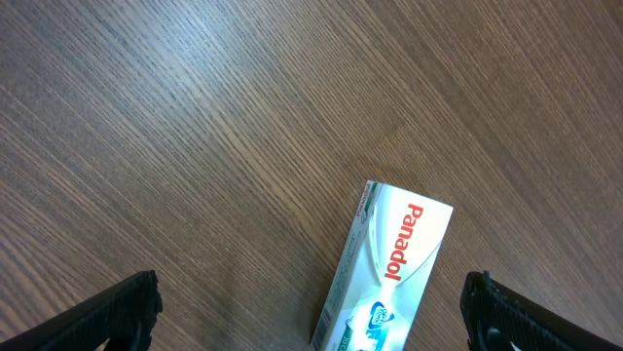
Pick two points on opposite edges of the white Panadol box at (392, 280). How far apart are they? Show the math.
Actual size ≈ 5.4 cm
Opposite edges: (340, 262), (422, 291)
Size in pixels = √((422 − 340)² + (291 − 262)²) = 87 px
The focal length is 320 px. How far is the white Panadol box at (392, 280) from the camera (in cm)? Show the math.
Depth = focal length × actual size ÷ size in pixels = 320 × 5.4 ÷ 87 = 19.9 cm
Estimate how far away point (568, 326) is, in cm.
6.2
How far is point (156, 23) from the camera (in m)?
0.179
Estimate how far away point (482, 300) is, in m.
0.084
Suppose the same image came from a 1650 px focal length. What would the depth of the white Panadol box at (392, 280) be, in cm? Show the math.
Depth = focal length × actual size ÷ size in pixels = 1650 × 5.4 ÷ 87 = 102.4 cm
